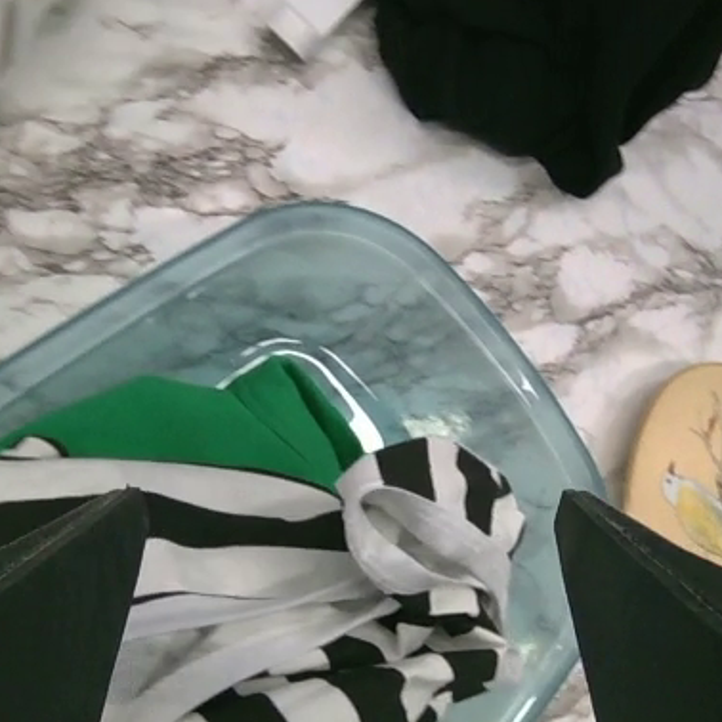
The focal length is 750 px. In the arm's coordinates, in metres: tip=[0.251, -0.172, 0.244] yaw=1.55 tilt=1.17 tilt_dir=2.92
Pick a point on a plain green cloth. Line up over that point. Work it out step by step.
Plain green cloth: pixel (207, 417)
Going straight down, the gripper lands at: (216, 549)
Offset right in the image ≈ 0.004 m
Offset up in the image ≈ 0.057 m
Image right, in the arm's axes = (cos(yaw), sin(yaw)) = (cos(1.55), sin(1.55)) = (0.021, 1.000)
Image up, in the arm's axes = (-sin(yaw), cos(yaw)) = (-1.000, 0.021)
Move = offset right × image right + offset up × image up = 0.004 × (0.021, 1.000) + 0.057 × (-1.000, 0.021) = (-0.057, 0.005) m
New position = tip + move = (0.251, -0.172) + (-0.057, 0.005) = (0.194, -0.167) m
Distance to move = √((-0.057)² + 0.005²) = 0.057 m
Lined up already (within 0.02 m)? 0.057 ≥ 0.02, so no
